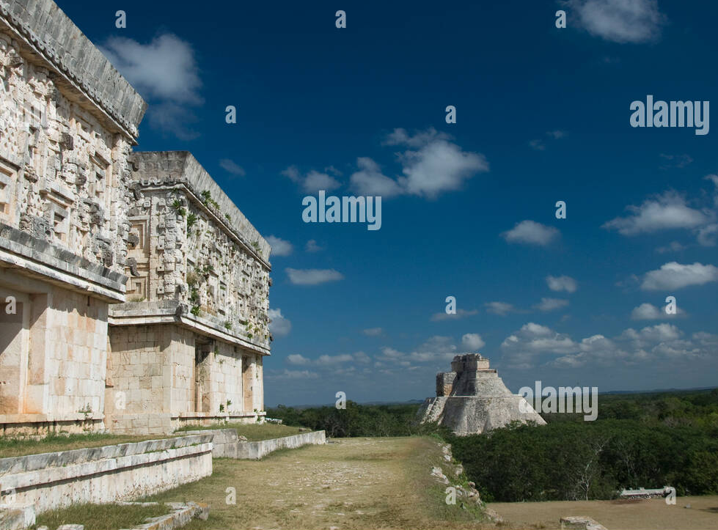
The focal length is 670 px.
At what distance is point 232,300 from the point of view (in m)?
24.1

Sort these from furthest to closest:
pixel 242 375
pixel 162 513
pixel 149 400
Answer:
1. pixel 242 375
2. pixel 149 400
3. pixel 162 513

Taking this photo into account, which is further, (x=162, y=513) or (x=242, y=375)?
(x=242, y=375)

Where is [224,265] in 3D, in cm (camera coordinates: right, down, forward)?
(-470, 2, 2302)

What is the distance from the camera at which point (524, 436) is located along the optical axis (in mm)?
38198

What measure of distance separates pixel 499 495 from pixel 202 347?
17618mm

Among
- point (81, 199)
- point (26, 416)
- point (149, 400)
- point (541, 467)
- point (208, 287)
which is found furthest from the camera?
point (541, 467)

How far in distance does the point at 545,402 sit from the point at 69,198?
190 ft

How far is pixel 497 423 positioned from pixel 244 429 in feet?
119

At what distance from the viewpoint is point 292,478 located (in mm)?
11970

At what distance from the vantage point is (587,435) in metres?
36.2

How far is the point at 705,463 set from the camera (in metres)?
28.7

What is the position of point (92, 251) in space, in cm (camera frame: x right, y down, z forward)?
(-542, -28, 1334)

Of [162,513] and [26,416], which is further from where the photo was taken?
[26,416]

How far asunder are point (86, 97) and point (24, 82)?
73.7 inches

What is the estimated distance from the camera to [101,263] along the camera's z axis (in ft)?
44.0

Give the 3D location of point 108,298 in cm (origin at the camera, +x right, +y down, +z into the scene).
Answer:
(-509, 68, 1337)

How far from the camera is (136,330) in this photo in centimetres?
1743

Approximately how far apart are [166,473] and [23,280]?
13.3 ft

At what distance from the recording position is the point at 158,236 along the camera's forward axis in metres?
18.1

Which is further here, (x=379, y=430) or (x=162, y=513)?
(x=379, y=430)

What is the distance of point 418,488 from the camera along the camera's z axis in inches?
420

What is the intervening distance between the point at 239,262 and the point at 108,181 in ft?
36.8
